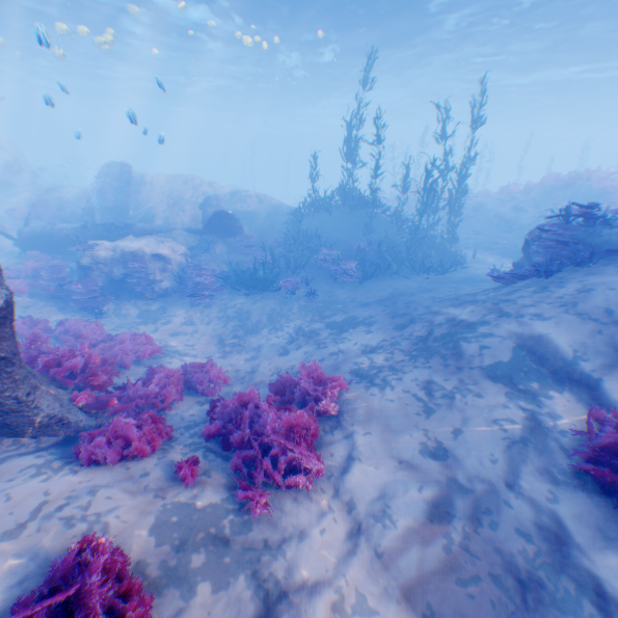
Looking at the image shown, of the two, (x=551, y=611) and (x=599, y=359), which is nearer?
(x=551, y=611)

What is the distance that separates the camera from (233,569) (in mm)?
3358

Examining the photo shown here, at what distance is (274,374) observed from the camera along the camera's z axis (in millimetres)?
8379

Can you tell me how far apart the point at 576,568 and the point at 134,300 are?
14357mm

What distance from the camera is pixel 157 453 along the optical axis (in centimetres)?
476

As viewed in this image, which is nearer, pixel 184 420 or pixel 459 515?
pixel 459 515

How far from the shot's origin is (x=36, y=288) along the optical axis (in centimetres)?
1309

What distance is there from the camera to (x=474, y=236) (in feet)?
63.9

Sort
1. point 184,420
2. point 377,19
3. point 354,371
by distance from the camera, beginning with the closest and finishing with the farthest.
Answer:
point 184,420, point 354,371, point 377,19

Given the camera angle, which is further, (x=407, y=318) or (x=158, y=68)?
(x=158, y=68)

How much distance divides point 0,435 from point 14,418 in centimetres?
33

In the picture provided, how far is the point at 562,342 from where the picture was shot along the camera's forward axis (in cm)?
588

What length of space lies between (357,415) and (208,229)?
1274 cm

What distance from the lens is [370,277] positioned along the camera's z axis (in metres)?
13.3

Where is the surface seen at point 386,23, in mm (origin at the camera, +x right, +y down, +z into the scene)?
(4851, -17855, 20361)

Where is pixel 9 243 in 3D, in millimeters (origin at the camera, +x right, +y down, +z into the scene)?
(-16453, -3605, 17930)

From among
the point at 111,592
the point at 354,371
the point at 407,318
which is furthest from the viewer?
the point at 407,318

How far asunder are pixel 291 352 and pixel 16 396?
606 cm

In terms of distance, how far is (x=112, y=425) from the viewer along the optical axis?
4.70 metres

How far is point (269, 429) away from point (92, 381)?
136 inches

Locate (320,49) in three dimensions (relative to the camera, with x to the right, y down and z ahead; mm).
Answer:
(862, -20031, 25103)

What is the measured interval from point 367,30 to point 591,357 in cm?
2497

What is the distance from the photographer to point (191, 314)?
42.4ft
